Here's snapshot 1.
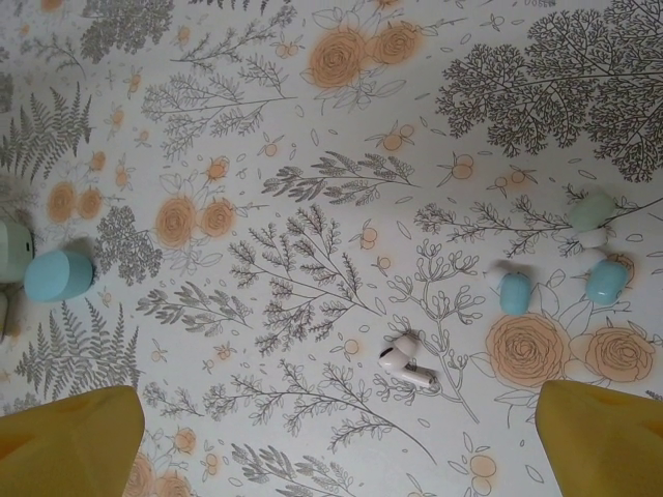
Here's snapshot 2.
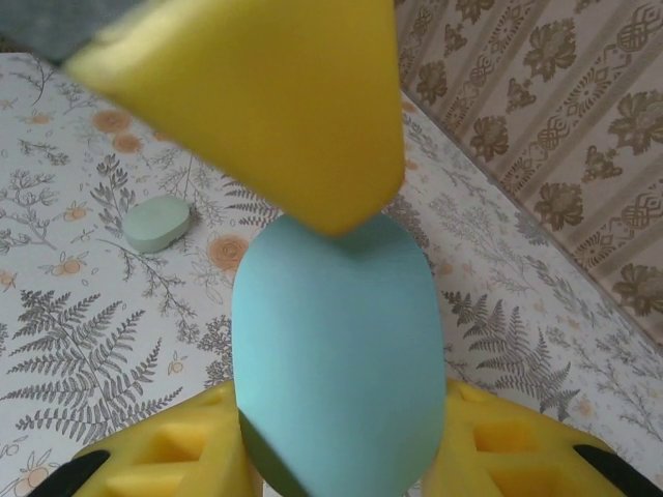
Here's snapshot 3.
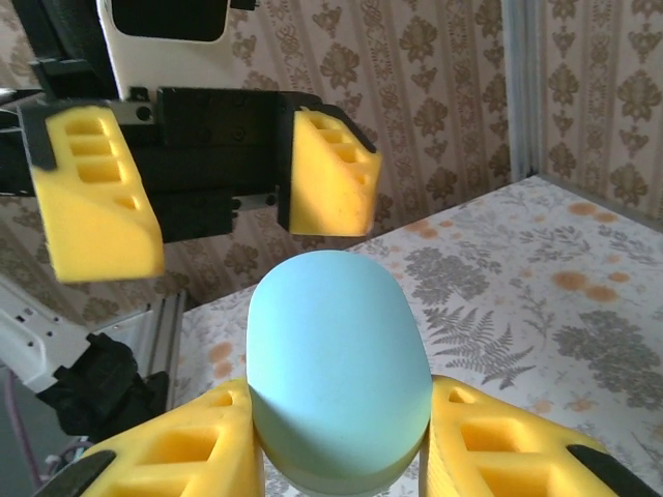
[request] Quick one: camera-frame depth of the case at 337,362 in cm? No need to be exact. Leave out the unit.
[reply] 8
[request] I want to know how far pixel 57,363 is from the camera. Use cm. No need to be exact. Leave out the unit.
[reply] 39
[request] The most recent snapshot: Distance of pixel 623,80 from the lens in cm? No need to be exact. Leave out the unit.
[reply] 57
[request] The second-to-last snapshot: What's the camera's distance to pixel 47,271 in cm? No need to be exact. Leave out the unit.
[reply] 32
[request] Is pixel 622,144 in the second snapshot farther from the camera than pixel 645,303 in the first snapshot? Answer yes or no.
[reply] Yes
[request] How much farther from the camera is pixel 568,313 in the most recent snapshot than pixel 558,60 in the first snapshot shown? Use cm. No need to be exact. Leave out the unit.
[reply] 26
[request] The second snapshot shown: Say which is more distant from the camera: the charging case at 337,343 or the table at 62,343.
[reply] table
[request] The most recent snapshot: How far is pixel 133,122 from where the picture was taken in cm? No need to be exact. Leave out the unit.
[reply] 16
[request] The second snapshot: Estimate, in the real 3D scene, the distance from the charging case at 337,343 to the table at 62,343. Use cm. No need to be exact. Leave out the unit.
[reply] 30
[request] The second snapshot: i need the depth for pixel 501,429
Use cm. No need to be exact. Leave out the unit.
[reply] 7
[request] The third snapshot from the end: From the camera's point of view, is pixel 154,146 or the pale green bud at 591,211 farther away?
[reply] pixel 154,146
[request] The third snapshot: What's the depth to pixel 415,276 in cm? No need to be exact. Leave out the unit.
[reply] 62
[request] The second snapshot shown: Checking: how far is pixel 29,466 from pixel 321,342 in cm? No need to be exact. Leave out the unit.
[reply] 28
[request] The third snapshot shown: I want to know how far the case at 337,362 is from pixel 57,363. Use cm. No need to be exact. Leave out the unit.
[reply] 42
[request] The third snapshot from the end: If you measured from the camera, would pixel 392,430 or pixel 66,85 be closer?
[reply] pixel 392,430
